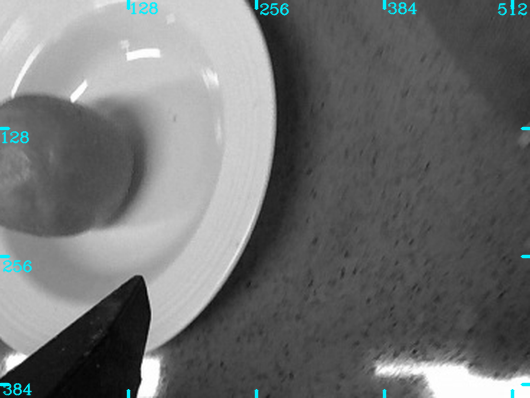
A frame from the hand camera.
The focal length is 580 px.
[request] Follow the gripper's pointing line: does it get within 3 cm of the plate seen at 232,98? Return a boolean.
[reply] False
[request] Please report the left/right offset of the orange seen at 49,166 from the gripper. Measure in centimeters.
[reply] left: 13.5
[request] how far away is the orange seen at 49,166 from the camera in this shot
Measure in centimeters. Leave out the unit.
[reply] 26.2
